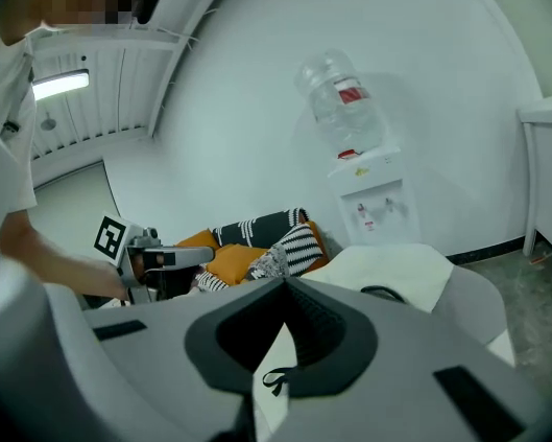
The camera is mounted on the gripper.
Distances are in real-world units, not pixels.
### Compute the norm of the vector from the spot at x=357, y=304 to the spot at x=424, y=257.
56.6 centimetres.

### Compute the norm of the vector from the spot at x=267, y=144 to the spot at x=187, y=200.
189.5 centimetres.

### Compute the norm of the vector from the spot at x=383, y=200 to the spot at x=156, y=266.
68.2 centimetres.

### Could you estimate how far the spot at x=156, y=266 is from the camera?
20.4 centimetres.

### How far into the scene is the spot at x=383, y=200, counting from the camera?
51.6 centimetres.

### camera to the spot at x=357, y=304 longer than camera to the spot at x=424, y=257?
No.

### So which is further, the spot at x=187, y=200 or the spot at x=235, y=228?
The spot at x=187, y=200.

